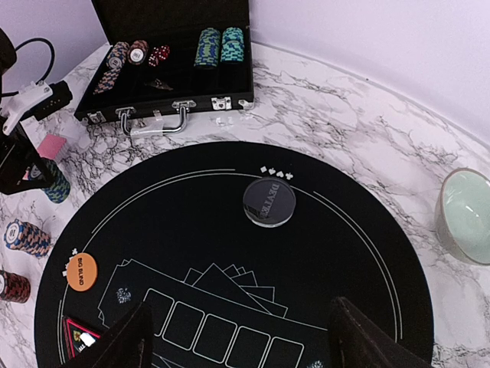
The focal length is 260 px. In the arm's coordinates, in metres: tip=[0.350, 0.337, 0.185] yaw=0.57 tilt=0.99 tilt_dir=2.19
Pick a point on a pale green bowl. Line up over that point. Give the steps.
Pale green bowl: pixel (463, 203)
Going straight down, the gripper lands at: (252, 321)
Offset right in the picture ~ 0.268 m
Offset up in the picture ~ 0.096 m
Picture right, in the arm's axes = (cos(yaw), sin(yaw)) = (cos(0.57), sin(0.57)) = (0.842, 0.540)
Picture up, in the arm's axes = (-sin(yaw), cos(yaw)) = (-0.540, 0.842)
Move = offset right * picture right + offset up * picture up = 0.268 * (0.842, 0.540) + 0.096 * (-0.540, 0.842) = (0.174, 0.226) m
New position = tip + move = (0.350, 0.337) + (0.174, 0.226) = (0.524, 0.563) m
Distance to move = sqrt(0.174**2 + 0.226**2) = 0.285 m
Lined up already (within 0.02 m)? 0.285 >= 0.02, so no
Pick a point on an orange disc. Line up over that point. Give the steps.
Orange disc: pixel (82, 266)
Going straight down, the gripper lands at: (252, 321)
Offset right in the picture ~ -0.207 m
Offset up in the picture ~ 0.050 m
Picture right, in the arm's axes = (cos(yaw), sin(yaw)) = (cos(0.57), sin(0.57)) = (0.842, 0.540)
Picture up, in the arm's axes = (-sin(yaw), cos(yaw)) = (-0.540, 0.842)
Move = offset right * picture right + offset up * picture up = -0.207 * (0.842, 0.540) + 0.050 * (-0.540, 0.842) = (-0.201, -0.070) m
New position = tip + move = (0.350, 0.337) + (-0.201, -0.070) = (0.149, 0.267) m
Distance to move = sqrt((-0.201)**2 + (-0.070)**2) = 0.213 m
Lined up already (within 0.02 m)? 0.213 >= 0.02, so no
